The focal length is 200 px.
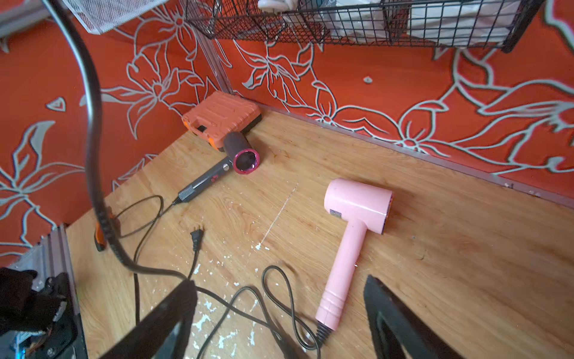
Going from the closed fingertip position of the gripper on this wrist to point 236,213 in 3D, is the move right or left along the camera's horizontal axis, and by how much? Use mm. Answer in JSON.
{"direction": "left", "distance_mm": 109}

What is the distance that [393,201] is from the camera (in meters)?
0.409

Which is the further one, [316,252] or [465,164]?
[465,164]

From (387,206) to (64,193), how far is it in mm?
914

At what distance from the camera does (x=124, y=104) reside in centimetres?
66.4

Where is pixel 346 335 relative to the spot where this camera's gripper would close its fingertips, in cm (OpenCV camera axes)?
(9.9, 17.6, 20.9)

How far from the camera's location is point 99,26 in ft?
1.693

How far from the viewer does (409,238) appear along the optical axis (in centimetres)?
36.1

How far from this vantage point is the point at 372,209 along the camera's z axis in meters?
0.342

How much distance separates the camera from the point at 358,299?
328 mm

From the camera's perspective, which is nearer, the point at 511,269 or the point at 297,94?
the point at 511,269

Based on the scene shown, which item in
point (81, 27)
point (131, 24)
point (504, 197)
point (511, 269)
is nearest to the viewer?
point (511, 269)

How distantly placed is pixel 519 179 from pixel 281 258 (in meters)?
0.475

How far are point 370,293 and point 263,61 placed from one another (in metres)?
0.687

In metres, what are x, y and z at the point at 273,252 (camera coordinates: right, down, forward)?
(-0.016, 0.148, 0.412)

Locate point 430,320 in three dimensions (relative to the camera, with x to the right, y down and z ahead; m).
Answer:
(0.216, 0.196, 0.289)

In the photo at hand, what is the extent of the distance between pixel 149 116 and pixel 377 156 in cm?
76.9

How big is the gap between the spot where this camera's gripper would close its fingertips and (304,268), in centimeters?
30.8

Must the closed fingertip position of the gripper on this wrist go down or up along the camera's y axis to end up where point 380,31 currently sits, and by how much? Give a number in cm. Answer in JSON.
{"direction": "up", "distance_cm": 21.3}

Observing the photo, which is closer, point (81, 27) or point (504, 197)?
point (504, 197)

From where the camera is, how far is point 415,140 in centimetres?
47.2

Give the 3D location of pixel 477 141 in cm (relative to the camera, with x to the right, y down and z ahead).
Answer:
(38.2, -6.1, 38.8)

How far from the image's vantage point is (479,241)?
1.086 feet

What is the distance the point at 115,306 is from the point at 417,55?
76.5 cm

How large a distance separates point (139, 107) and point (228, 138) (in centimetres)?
38.3

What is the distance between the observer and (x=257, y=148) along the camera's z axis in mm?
621

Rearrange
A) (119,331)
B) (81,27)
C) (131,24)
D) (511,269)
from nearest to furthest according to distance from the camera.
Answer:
(511,269), (119,331), (81,27), (131,24)
